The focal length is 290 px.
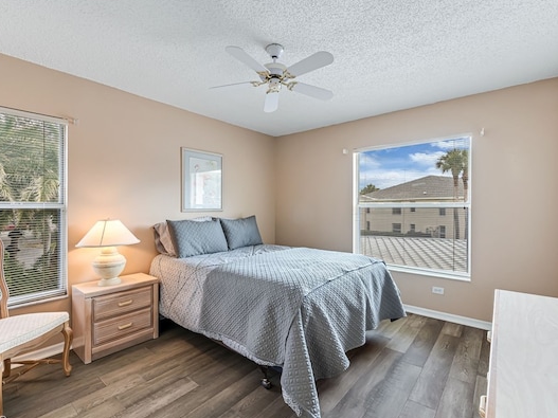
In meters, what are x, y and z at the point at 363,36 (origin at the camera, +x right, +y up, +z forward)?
(0.60, 1.23, 2.07)

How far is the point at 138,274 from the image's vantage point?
3.05 m

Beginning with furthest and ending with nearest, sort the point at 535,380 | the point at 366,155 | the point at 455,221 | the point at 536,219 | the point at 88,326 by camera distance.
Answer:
the point at 366,155 > the point at 455,221 > the point at 536,219 > the point at 88,326 > the point at 535,380

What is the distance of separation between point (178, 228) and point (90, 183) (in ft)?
3.12

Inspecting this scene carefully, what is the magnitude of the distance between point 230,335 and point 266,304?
0.51 meters

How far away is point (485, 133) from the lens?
10.1ft

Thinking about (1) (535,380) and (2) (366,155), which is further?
(2) (366,155)

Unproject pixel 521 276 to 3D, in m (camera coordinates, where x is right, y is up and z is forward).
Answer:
(2.42, -0.68, 2.92)

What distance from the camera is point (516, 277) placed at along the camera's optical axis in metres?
2.95

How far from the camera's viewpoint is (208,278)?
100 inches

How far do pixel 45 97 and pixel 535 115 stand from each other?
15.0ft

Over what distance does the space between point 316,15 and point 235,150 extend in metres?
2.62

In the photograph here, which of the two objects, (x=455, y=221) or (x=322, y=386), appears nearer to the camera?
(x=322, y=386)

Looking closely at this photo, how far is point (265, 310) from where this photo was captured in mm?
2033

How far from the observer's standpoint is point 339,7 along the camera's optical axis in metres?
1.77

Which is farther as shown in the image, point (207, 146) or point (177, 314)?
point (207, 146)

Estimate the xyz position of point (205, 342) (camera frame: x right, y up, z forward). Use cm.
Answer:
(-72, -131, 280)

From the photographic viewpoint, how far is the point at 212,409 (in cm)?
186

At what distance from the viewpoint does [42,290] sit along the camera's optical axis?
2503mm

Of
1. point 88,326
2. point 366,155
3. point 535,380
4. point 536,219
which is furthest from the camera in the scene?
point 366,155

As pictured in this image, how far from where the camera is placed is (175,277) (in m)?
2.85

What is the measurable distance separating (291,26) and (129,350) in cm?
300

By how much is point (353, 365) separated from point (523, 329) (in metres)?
1.57
